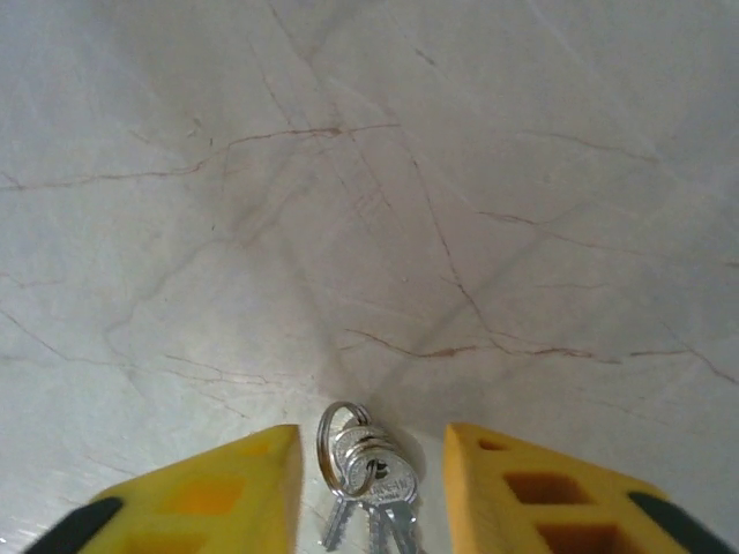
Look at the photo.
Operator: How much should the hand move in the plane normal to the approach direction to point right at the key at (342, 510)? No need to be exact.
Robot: Move 1 cm left and 3 cm down.
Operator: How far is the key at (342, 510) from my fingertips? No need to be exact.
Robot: That's about 3 cm.
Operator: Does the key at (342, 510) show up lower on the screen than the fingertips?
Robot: Yes.
